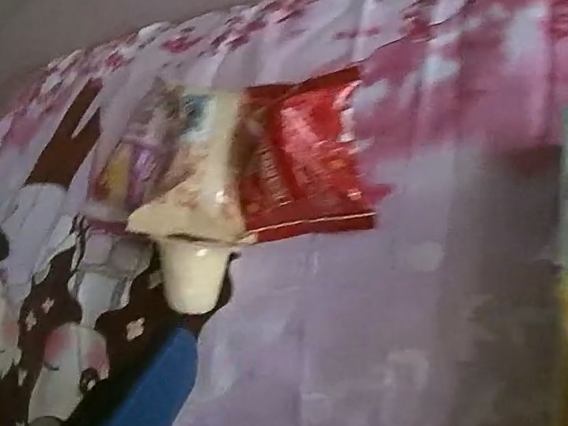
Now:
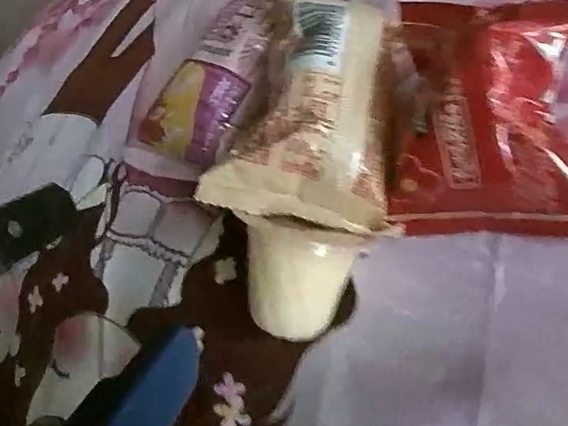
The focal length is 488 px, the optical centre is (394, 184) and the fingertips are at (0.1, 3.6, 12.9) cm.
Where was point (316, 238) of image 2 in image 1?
[199, 247]
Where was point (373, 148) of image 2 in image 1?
[232, 187]
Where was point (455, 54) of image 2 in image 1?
[265, 121]
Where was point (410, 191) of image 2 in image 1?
[254, 212]
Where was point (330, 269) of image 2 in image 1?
[211, 266]
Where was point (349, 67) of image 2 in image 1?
[213, 136]
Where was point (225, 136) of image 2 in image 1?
[148, 189]
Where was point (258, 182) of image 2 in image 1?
[162, 215]
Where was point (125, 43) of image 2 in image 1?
[80, 126]
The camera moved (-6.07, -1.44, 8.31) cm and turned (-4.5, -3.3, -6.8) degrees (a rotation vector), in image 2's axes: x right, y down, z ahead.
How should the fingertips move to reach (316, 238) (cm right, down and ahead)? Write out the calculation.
Match in image 1: (199, 247)
Lens distortion: too large to triangulate
Estimated depth ≈ 14.5 cm
Right of the camera = (x − centre x) × depth ÷ focal length = (316 − 394) × 14.5 ÷ 488 = -2.3 cm
Down from the camera = (y − centre y) × depth ÷ focal length = (238 − 184) × 14.5 ÷ 488 = 1.6 cm
Offset = (right, down, depth) − fingertips = (-2.3, 1.6, 14.5) − (0.1, 3.6, 12.9) = (-2.4, -2.0, 1.6) cm
Would the fingertips close on that exact spot? no
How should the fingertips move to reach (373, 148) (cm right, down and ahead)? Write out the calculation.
Match in image 1: (232, 187)
Lens distortion: too large to triangulate
Estimated depth ≈ 15.5 cm
Right of the camera = (x − centre x) × depth ÷ focal length = (373 − 394) × 15.5 ÷ 488 = -0.7 cm
Down from the camera = (y − centre y) × depth ÷ focal length = (148 − 184) × 15.5 ÷ 488 = -1.1 cm
Offset = (right, down, depth) − fingertips = (-0.7, -1.1, 15.5) − (0.1, 3.6, 12.9) = (-0.8, -4.7, 2.6) cm
Would the fingertips close on that exact spot? no
